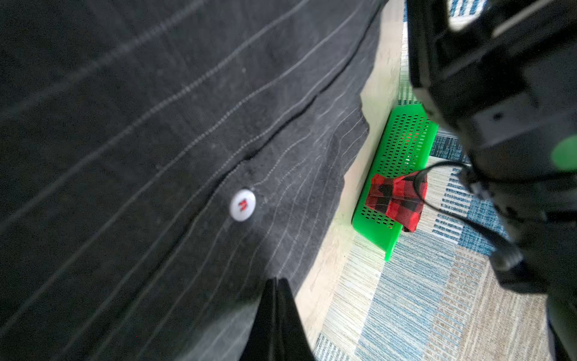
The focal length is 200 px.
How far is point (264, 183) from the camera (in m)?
0.09
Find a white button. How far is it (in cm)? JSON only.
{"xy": [243, 205], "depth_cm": 8.3}
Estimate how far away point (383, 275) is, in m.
0.61
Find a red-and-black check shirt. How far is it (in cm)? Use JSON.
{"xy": [396, 200], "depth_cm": 40.2}
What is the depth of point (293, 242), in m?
0.12
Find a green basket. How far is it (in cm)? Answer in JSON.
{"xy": [403, 140], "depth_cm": 45.4}
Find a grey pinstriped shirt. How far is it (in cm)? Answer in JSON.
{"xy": [156, 156], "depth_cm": 5.0}
